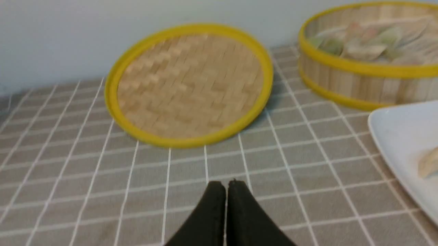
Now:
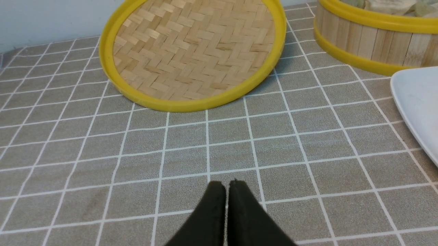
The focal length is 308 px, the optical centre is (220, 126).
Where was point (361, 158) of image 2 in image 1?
[345, 189]
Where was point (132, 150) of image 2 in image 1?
[138, 185]
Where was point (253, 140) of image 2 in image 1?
[248, 173]
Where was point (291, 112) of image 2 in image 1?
[281, 146]
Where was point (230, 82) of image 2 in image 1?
[225, 120]
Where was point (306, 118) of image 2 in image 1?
[295, 152]
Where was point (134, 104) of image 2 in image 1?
[138, 142]
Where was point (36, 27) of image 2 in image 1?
[43, 70]
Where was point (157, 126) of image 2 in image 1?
[160, 162]
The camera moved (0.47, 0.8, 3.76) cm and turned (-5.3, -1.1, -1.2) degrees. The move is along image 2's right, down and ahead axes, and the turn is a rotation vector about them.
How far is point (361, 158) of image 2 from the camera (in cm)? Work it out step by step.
In image 1: (345, 189)
Lens distortion: small
Without the rotation = (345, 189) rotated by (5.3, 1.1, 1.2) degrees = (349, 163)
Disparity in x = 349 - 361 = -12 px
Pixels from centre = 349 - 220 = 129 px
Depth = (focal length * move right - pixels from centre * move ahead) / disparity = (308 * 0.47 - 129 * 3.76) / (-12) = (144.76 - 485.04) / (-12) = -340.28 / (-12) = 28.4 cm
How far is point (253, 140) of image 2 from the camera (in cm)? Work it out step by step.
In image 1: (248, 173)
Lens distortion: small
Without the rotation = (248, 173) rotated by (5.3, 1.1, 1.2) degrees = (253, 145)
Disparity in y = 145 - 140 = 5 px, too small to triangulate
Estimated depth ≈ 32.5 cm
